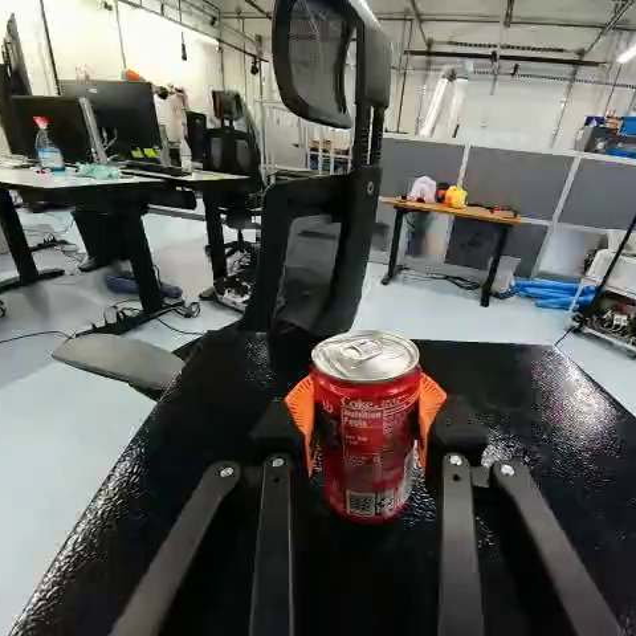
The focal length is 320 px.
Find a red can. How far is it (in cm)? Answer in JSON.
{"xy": [367, 429], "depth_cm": 15.7}
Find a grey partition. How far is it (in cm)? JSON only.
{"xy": [517, 192], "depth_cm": 259.2}
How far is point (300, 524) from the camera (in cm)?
20.2
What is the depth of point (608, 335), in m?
2.213
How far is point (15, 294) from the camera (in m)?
2.017
